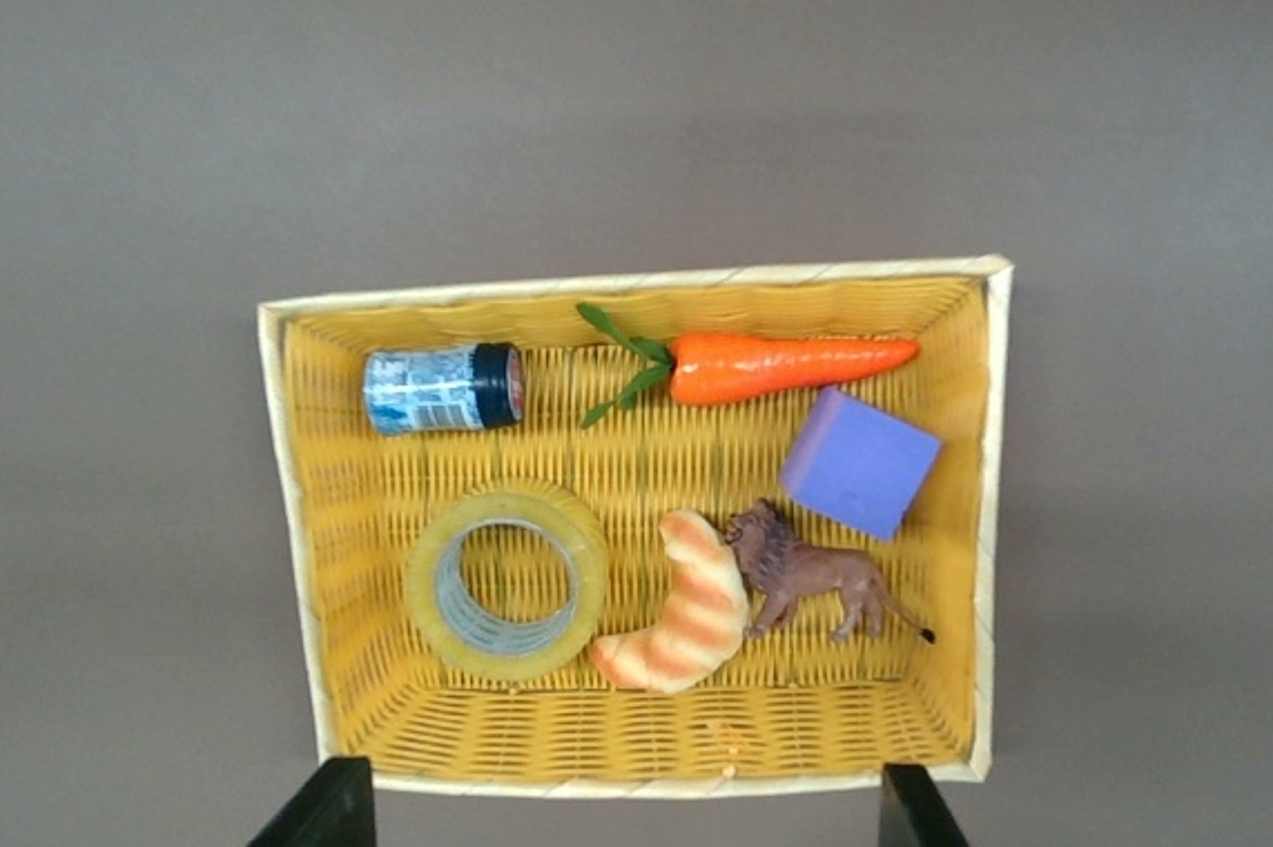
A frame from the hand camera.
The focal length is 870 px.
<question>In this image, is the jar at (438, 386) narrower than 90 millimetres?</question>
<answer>Yes.</answer>
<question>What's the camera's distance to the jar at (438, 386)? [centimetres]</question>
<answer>46.3 centimetres, roughly.</answer>
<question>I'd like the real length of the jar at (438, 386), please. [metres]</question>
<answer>Best guess, 0.084 metres.</answer>
